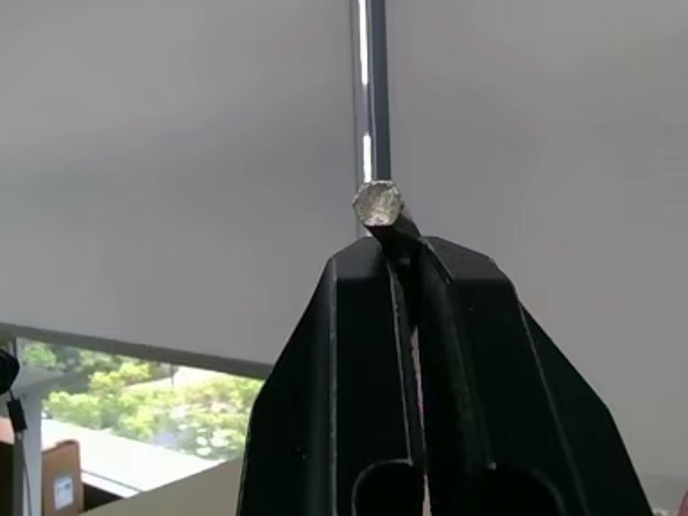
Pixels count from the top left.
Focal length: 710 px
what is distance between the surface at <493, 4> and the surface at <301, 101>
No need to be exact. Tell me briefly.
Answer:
Roughly 259 mm.
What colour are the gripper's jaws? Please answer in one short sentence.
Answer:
The gripper's jaws are black.
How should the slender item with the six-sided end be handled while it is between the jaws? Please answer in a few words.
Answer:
Grip firmly and avoid twisting.
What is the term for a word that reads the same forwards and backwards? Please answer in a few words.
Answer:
A palindrome
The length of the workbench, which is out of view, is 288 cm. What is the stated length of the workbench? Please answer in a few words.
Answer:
288 cm
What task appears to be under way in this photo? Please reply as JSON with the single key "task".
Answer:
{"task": "holding a slender object with a hexagonal end between the gripper jaws"}
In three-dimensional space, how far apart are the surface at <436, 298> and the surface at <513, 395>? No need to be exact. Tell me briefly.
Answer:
The distance is about 16 mm.
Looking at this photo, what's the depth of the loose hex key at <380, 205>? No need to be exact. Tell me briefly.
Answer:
Depth: 94 mm.
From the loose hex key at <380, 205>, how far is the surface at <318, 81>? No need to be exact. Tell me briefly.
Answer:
794 mm
